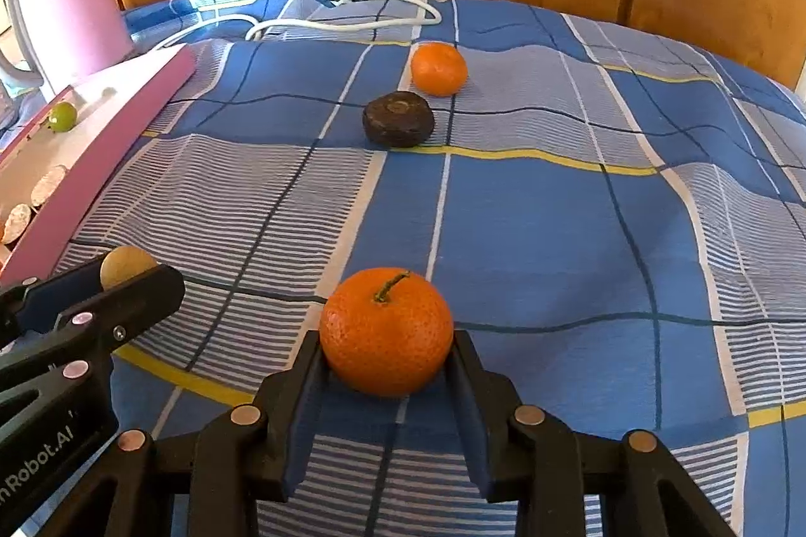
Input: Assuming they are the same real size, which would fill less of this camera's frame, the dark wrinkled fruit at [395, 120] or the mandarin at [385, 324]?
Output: the dark wrinkled fruit
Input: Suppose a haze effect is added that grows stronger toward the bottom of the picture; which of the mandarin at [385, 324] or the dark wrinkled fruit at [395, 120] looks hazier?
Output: the mandarin
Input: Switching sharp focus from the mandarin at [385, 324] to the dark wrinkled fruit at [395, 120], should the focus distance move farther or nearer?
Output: farther
